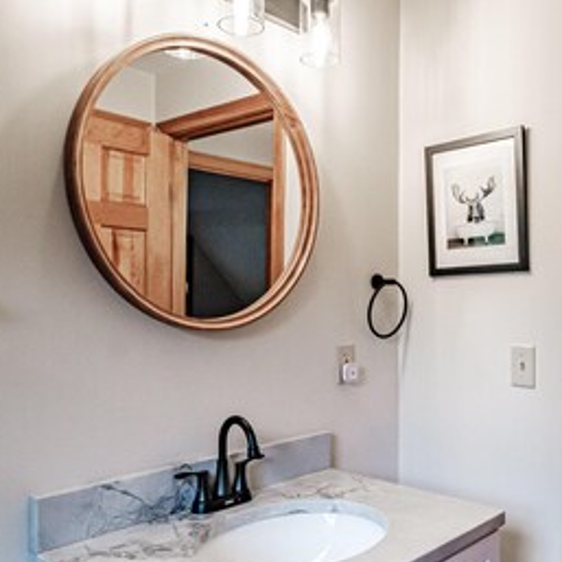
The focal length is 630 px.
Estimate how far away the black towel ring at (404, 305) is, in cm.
201.8
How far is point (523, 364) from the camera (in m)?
1.79
